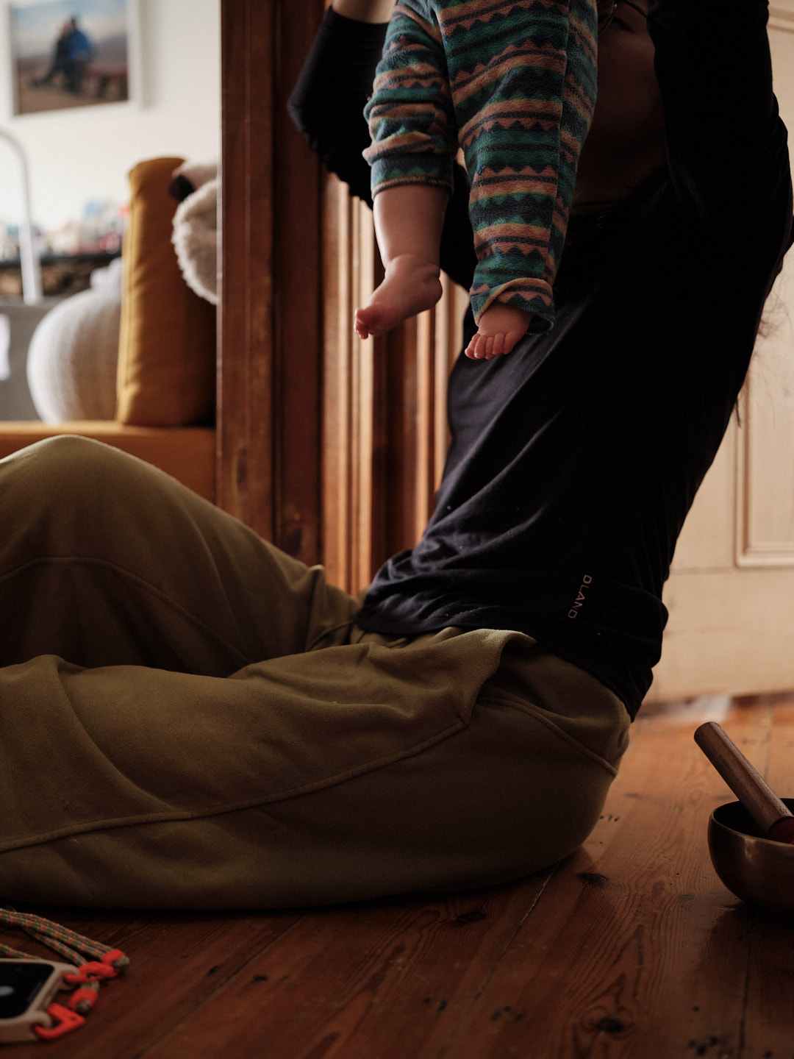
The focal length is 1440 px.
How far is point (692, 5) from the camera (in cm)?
130.4
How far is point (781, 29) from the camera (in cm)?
242.8
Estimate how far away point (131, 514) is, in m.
1.52
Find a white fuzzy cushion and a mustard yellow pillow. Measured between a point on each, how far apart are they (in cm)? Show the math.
White fuzzy cushion: pixel (76, 358), depth ≈ 258.5 cm
Mustard yellow pillow: pixel (160, 315), depth ≈ 245.0 cm
Gap in the image plane ≈ 18.2 cm
Depth gap = 258.5 - 245.0 = 13.5 cm
Distance = √(gap in the image plane² + depth gap²) = √(18.2² + 13.5²) = 22.7 cm
